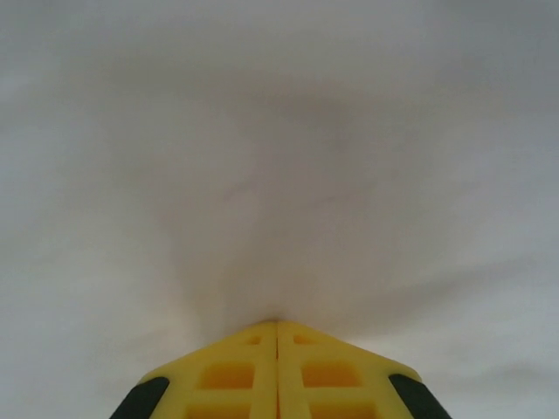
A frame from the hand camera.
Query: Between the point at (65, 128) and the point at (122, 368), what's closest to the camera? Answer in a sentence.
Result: I'd say the point at (65, 128).
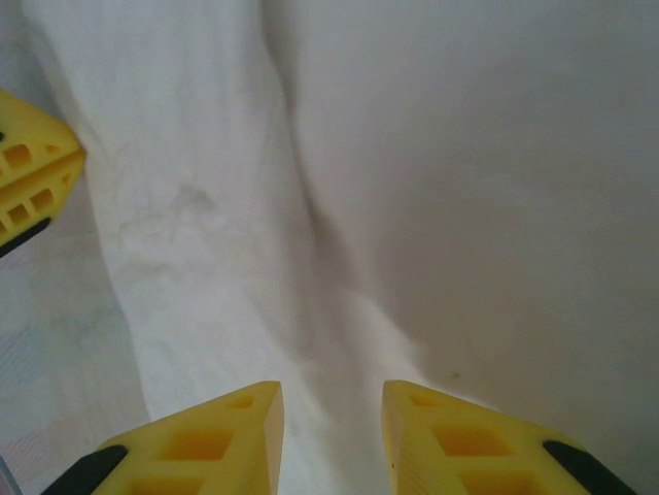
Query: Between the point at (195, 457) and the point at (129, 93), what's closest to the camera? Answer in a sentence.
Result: I'd say the point at (195, 457).
